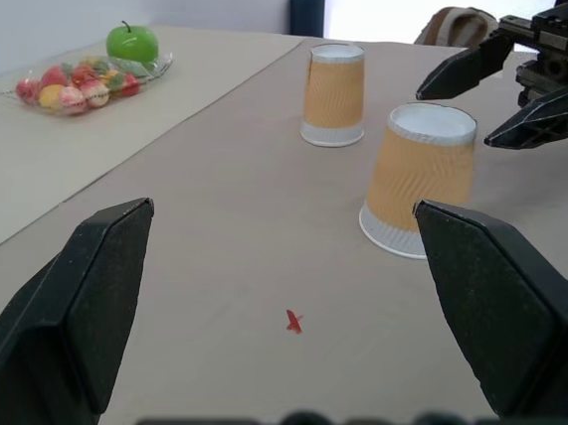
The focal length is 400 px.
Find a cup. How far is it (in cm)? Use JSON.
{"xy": [425, 154], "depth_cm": 23.1}
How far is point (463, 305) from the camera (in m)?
0.080
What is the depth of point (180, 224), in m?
0.300
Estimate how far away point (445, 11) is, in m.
1.258
